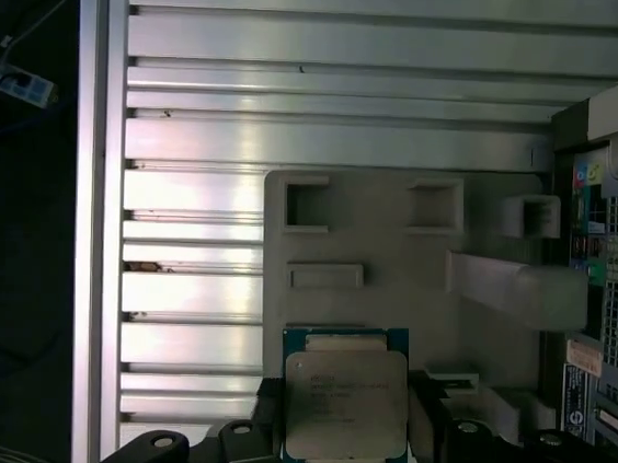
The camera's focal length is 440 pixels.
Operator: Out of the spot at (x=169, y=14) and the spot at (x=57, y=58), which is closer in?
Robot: spot at (x=169, y=14)
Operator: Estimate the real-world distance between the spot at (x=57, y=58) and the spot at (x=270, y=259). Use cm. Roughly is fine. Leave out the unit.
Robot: 109
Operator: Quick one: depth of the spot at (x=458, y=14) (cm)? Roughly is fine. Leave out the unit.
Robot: 34
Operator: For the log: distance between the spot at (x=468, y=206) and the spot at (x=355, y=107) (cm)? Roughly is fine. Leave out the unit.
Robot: 12
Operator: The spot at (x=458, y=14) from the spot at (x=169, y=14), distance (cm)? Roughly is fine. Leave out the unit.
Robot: 23
